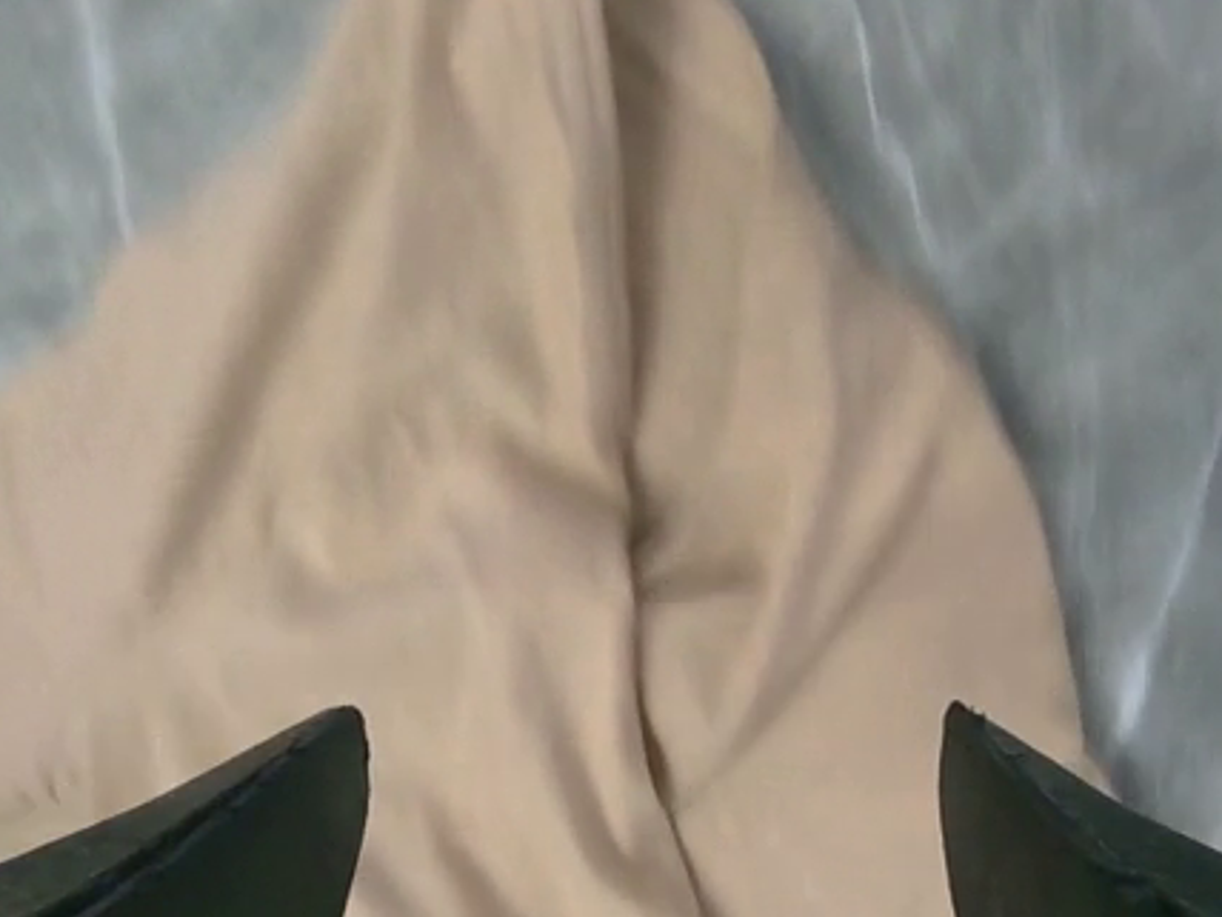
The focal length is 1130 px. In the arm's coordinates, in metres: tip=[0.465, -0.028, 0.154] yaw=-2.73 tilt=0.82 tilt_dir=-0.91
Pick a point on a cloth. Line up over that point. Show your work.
Cloth: pixel (503, 424)
Going straight down, the gripper lands at: (811, 623)
Gap right in the picture ≈ -0.081 m
Gap up in the picture ≈ 0.050 m
Picture right, in the arm's axes = (cos(yaw), sin(yaw)) = (cos(-2.73), sin(-2.73)) = (-0.916, -0.400)
Picture up, in the arm's axes = (-sin(yaw), cos(yaw)) = (0.400, -0.916)
Move = gap right · picture right + gap up · picture up = -0.081 · (-0.916, -0.400) + 0.050 · (0.400, -0.916) = (0.094, -0.013) m
Target = tip + move = (0.465, -0.028) + (0.094, -0.013) = (0.559, -0.041) m
Length of the move = √(0.094² + (-0.013)²) = 0.095 m
Lined up to begin with (within 0.02 m)? 0.095 ≥ 0.02, so no
